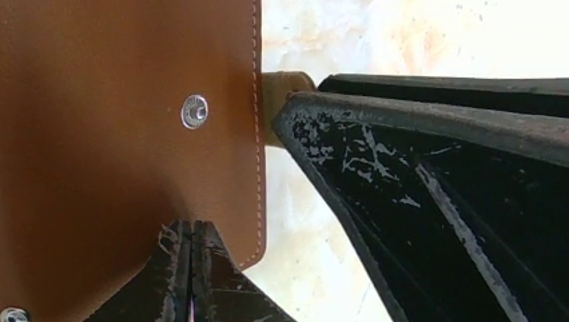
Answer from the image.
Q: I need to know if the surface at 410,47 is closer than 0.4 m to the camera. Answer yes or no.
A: yes
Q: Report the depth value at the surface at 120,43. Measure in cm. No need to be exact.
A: 12 cm
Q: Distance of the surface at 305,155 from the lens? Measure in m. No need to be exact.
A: 0.14 m
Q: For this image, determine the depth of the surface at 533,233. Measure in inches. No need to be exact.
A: 4 in
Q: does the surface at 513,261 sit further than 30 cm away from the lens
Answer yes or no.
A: no
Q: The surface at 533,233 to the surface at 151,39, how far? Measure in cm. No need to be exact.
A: 9 cm
